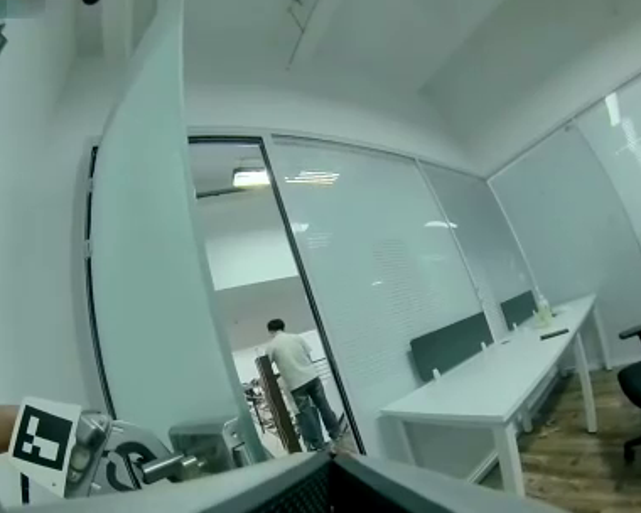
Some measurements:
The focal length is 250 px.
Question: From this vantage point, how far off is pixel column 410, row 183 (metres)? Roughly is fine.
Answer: 1.8 metres

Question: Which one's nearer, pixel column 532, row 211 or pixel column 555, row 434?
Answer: Pixel column 555, row 434

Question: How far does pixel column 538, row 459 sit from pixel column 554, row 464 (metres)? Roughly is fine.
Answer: 0.1 metres

